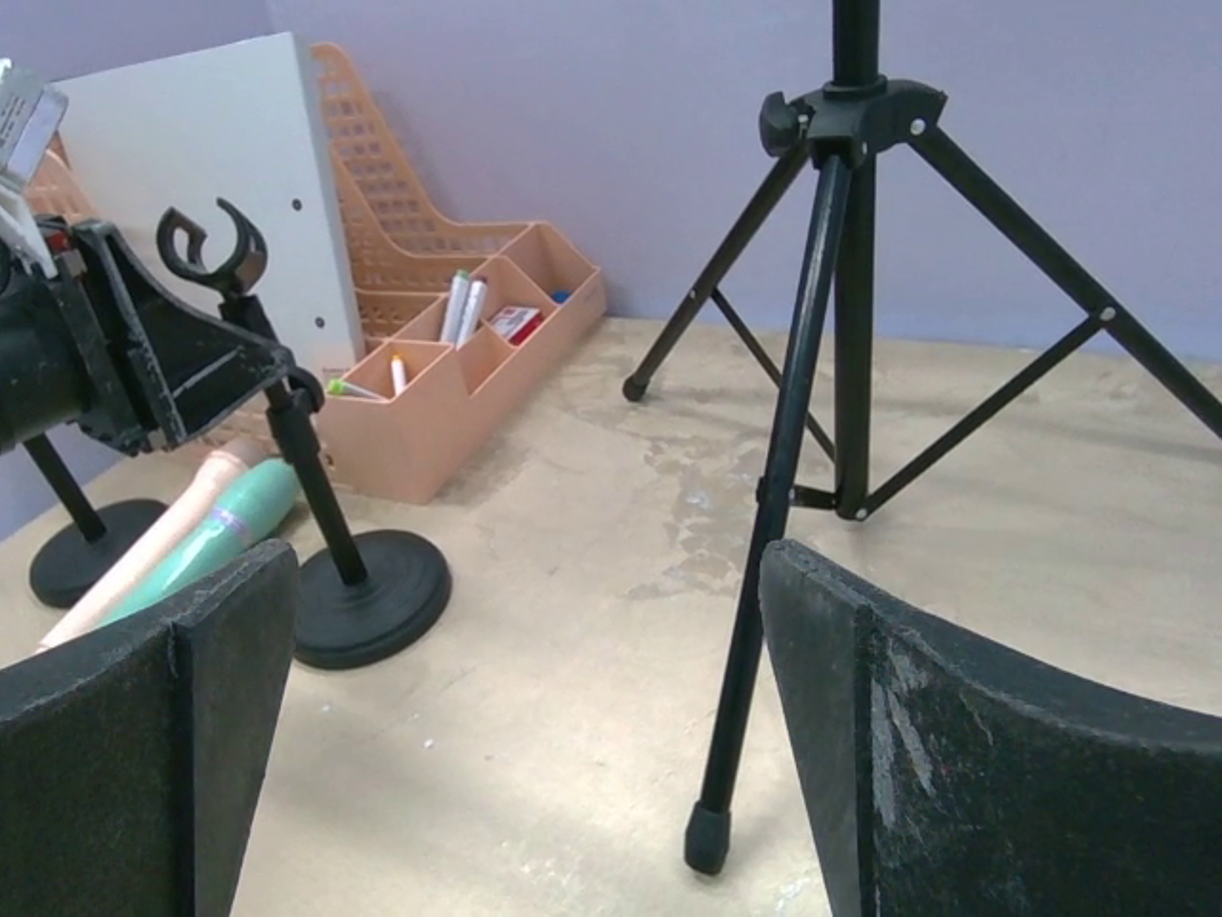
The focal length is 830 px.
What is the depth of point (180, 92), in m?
0.59
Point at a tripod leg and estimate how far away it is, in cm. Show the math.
Position in the image: (711, 812)
Edge pixels: (701, 871), (833, 157)
Size in pixels = √((833 − 701)² + (871 − 157)²) = 726 px
True size ≈ 30.2 cm
Distance from the camera = focal length × true size / size in pixels = 830 × 30.2 / 726 = 34.5 cm
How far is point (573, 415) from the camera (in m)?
0.67
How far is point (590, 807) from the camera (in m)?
0.38
